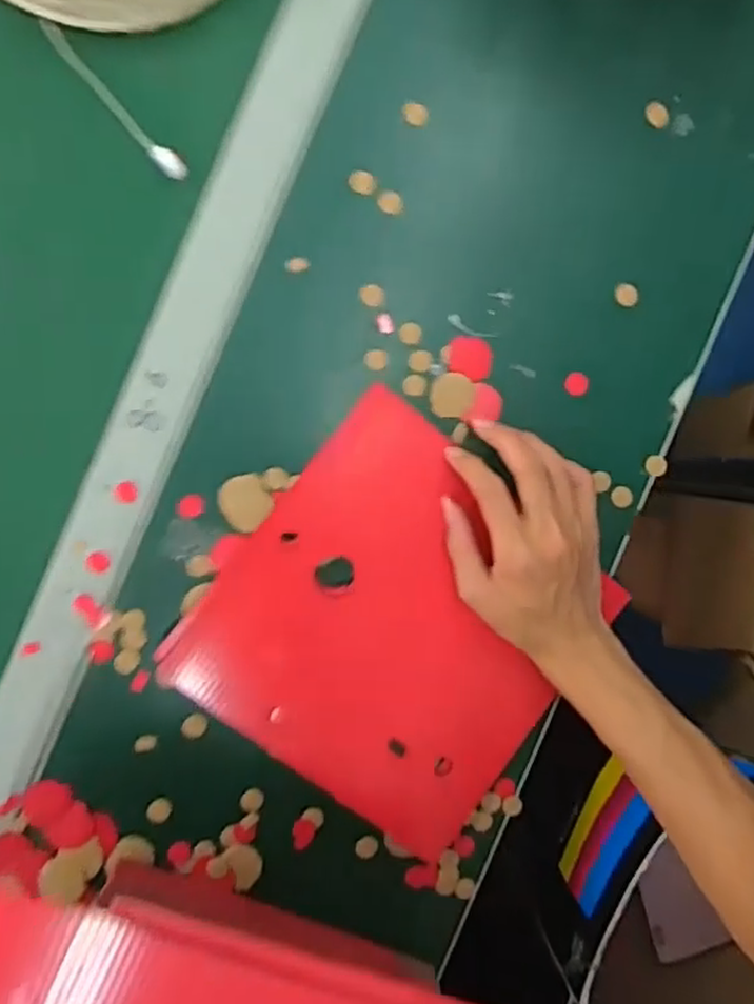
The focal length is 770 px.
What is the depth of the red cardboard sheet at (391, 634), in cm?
50.1
